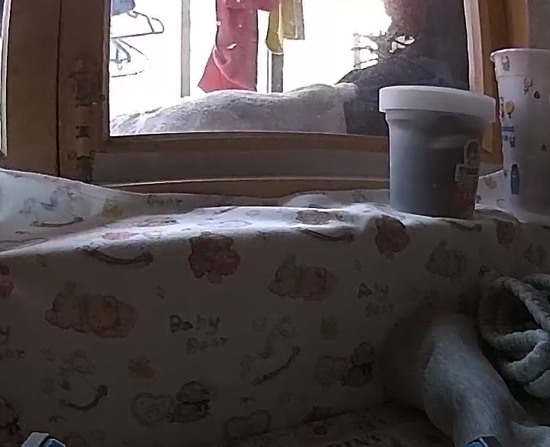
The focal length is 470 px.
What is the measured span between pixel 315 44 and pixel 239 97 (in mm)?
500

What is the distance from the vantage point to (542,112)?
1.173ft

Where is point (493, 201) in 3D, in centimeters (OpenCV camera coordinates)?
(20.6, -2.7, 40.7)

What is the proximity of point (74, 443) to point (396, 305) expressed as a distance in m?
0.240

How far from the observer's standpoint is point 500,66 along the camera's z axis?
1.266 feet

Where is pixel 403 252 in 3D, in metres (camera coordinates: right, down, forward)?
(0.092, 0.019, 0.323)

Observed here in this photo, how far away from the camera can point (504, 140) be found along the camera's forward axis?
402 millimetres

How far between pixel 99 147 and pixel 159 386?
222 mm

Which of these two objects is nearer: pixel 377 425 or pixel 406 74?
pixel 377 425

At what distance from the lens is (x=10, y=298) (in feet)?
0.717

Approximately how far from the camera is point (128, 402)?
251mm

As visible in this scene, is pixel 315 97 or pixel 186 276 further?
pixel 315 97

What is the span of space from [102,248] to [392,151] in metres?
0.255

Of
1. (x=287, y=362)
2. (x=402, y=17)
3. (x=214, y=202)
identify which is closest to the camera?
(x=287, y=362)

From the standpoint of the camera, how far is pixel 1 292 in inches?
8.53

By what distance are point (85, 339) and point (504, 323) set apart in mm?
292

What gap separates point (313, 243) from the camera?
11.45 inches

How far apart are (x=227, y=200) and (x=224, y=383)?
5.84 inches

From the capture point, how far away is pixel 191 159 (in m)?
0.410

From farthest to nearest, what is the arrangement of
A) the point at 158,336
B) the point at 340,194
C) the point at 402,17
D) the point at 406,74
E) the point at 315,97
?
the point at 402,17 > the point at 406,74 > the point at 315,97 > the point at 340,194 > the point at 158,336

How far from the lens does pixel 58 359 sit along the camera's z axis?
9.12 inches

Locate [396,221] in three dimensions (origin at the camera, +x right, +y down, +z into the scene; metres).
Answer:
(0.086, -0.003, 0.324)

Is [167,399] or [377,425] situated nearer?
[167,399]
